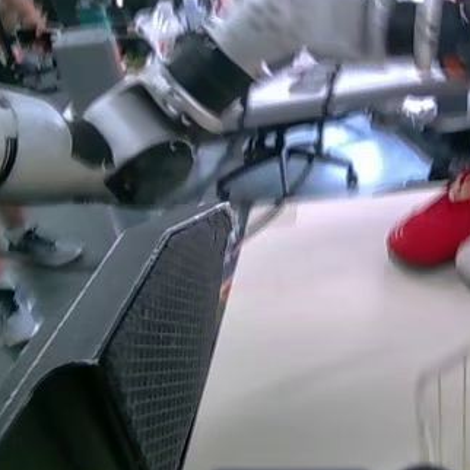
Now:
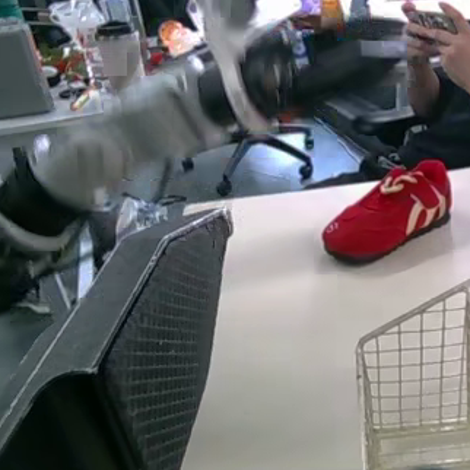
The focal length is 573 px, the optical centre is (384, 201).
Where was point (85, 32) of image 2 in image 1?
[165, 42]
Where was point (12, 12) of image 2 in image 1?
[100, 24]
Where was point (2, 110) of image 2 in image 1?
hidden
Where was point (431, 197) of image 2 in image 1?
out of view
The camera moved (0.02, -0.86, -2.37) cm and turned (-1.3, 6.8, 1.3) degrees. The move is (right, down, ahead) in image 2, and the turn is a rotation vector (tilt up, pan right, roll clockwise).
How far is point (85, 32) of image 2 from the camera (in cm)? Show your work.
In image 1: (165, 42)
Lens distortion: small
Corrected for the turn = (165, 42) rotated by (1.3, -6.8, -1.3) degrees = (77, 25)
Parallax in x = 77 - 85 = -8 px, too small to triangulate
Depth by eye ≈ 122.5 cm
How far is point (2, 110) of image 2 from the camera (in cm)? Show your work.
In image 1: hidden, so can't triangulate
Depth by eye ≈ 116.3 cm
